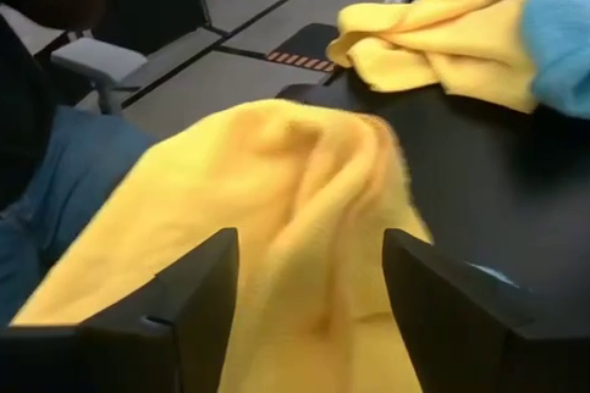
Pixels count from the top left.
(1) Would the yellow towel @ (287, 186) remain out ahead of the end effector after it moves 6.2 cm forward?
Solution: No
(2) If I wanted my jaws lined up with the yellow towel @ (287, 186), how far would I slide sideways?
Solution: Left: 0.7 cm
